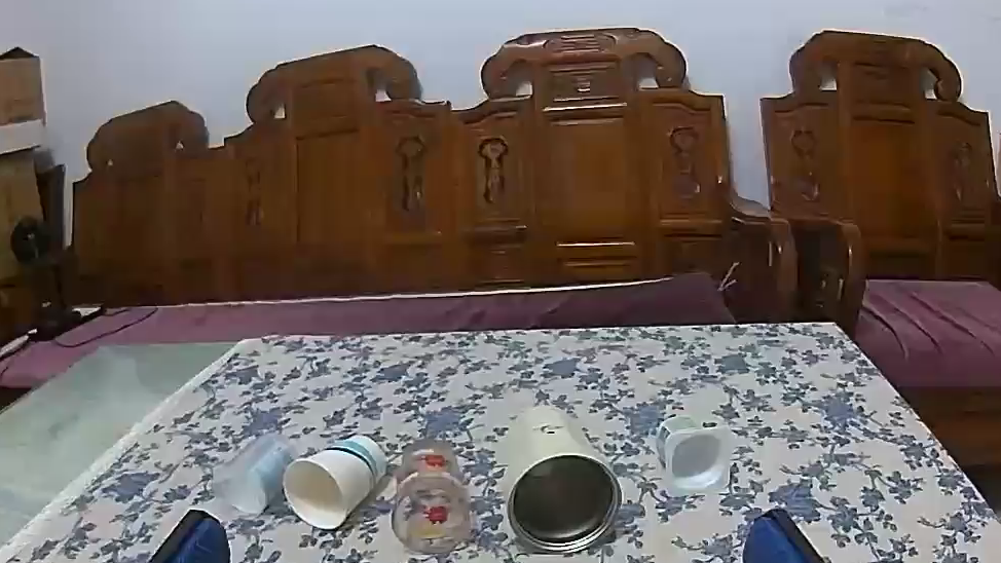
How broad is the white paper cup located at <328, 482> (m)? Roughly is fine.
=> 0.06 m
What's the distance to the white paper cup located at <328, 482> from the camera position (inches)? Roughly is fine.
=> 21 in
